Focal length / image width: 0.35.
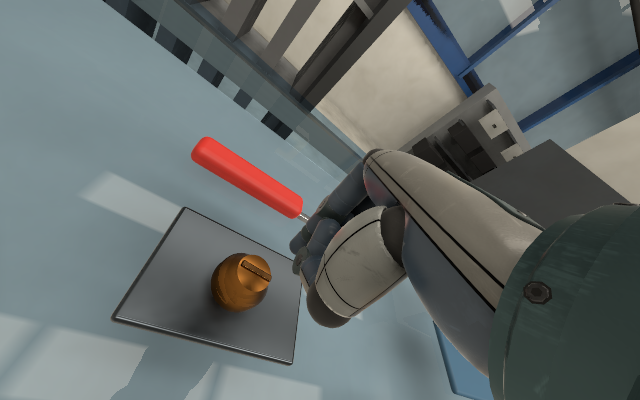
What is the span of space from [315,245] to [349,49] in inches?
32.84

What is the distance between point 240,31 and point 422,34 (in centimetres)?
293.7

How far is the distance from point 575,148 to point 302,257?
279.8 cm

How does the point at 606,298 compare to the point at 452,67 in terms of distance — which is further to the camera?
the point at 452,67

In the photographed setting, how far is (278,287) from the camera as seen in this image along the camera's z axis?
8.48 inches

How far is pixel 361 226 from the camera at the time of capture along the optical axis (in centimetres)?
8.5

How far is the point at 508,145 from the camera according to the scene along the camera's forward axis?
131.78 inches

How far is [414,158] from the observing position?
10.3 cm

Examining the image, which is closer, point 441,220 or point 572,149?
point 441,220

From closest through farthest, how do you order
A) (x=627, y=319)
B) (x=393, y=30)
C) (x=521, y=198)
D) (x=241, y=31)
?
(x=627, y=319) → (x=241, y=31) → (x=521, y=198) → (x=393, y=30)

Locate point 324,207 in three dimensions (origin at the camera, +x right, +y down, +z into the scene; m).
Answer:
(0.003, 0.005, 0.146)

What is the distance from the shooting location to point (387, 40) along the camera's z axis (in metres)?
2.980

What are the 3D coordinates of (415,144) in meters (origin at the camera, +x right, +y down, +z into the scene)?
(1.364, -0.793, 3.382)

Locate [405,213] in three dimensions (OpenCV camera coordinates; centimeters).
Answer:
(2.8, 0.4, 7.9)

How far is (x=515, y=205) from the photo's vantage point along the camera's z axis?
1.934 metres

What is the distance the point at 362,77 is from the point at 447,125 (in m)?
1.331

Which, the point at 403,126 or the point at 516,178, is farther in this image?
the point at 403,126

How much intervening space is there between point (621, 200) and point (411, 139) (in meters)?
2.650

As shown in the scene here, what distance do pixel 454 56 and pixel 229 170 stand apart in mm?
3753

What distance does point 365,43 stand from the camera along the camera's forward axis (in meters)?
0.764

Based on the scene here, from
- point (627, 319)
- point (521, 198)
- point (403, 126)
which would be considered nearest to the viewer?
point (627, 319)

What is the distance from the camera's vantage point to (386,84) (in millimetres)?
3340

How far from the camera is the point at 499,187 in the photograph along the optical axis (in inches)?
83.10
